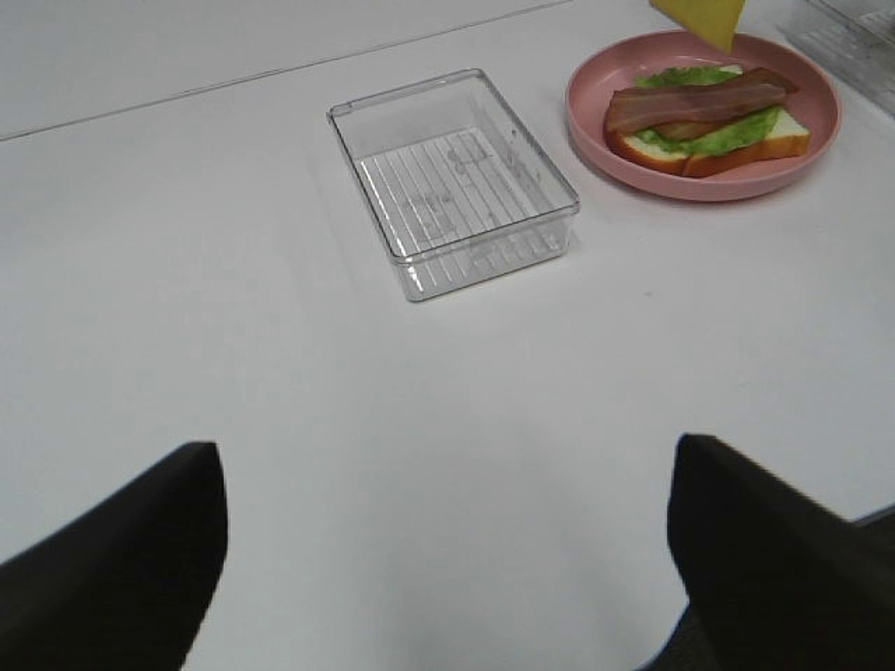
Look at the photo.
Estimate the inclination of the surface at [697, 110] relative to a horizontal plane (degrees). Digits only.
9
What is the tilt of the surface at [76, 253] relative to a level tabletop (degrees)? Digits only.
0
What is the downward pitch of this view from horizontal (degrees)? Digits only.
52
